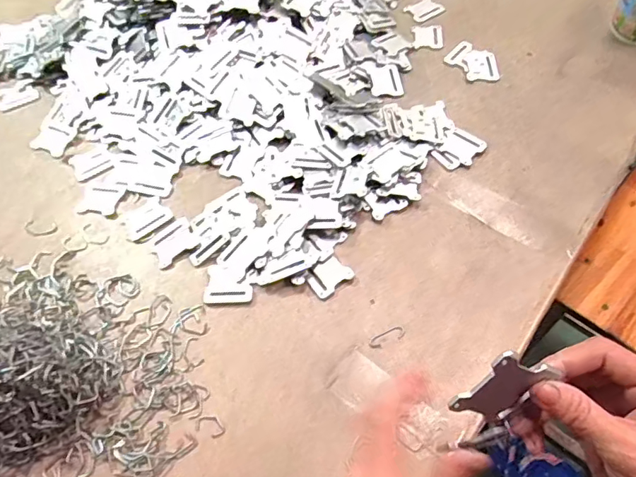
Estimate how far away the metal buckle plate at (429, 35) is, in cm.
71.4
